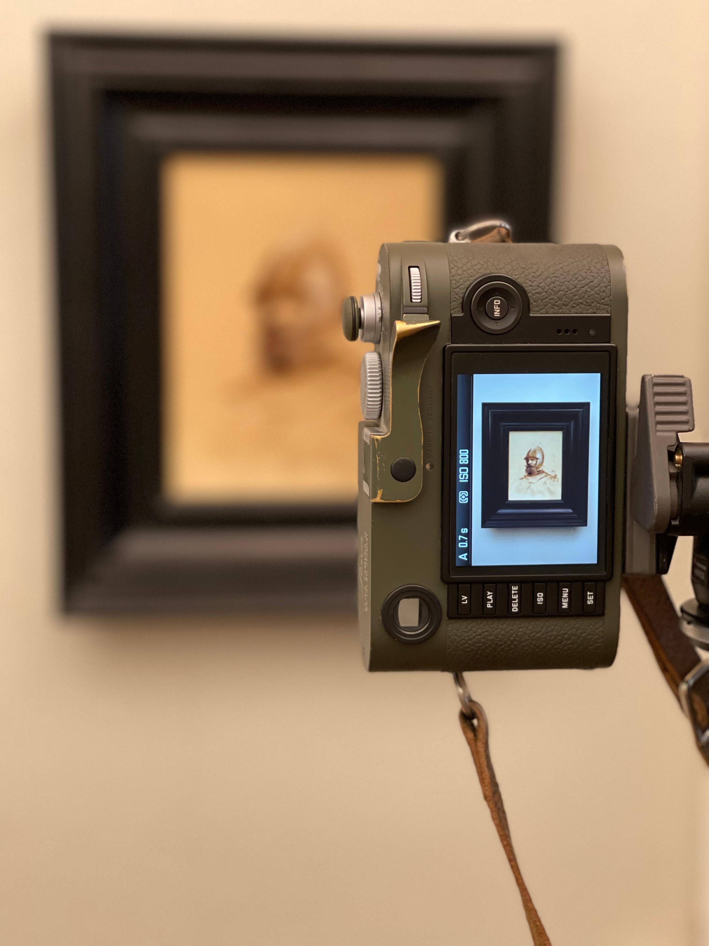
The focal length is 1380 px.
Prompt: What distance is the camera thumb grip at x=401, y=415 from the camera at? Use cm. Return JSON.
Response: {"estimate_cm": 46.5}

Prompt: Estimate the camera's range to the camera at x=490, y=454. Use cm. Return JSON.
Response: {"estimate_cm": 46.9}

Prompt: Tell me the distance between the camera and the shutter speed dial at x=371, y=386. Use cm. Return JSON.
Response: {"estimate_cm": 47.3}

Prompt: In three-dimensional space, how far apart are the camera thumb grip at x=401, y=415 and the spot at x=587, y=260? Use cm. Return JSON.
Response: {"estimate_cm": 8.5}

